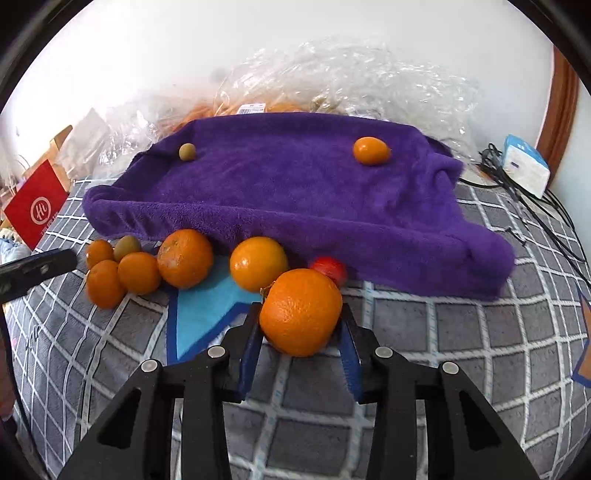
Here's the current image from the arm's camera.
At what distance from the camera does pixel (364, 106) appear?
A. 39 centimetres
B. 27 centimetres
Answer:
B. 27 centimetres
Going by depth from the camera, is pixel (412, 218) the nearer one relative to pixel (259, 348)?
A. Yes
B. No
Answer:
B. No
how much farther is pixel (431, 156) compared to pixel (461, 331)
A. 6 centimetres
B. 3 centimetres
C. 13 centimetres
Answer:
A. 6 centimetres
